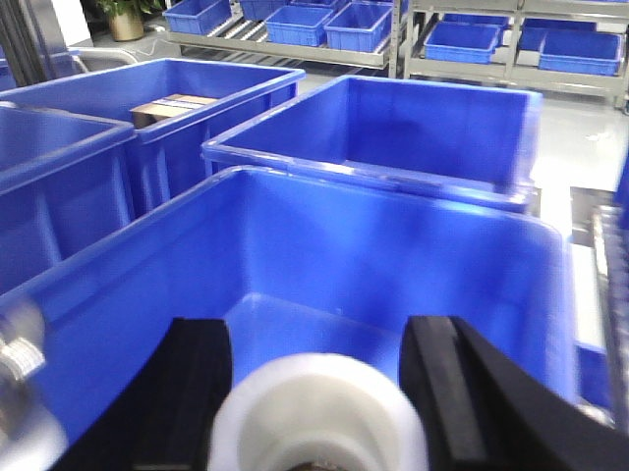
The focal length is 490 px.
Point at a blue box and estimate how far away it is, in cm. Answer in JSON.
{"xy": [378, 130], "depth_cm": 91.5}
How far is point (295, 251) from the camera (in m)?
0.517
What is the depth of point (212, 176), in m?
0.492
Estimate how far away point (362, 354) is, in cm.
48.3
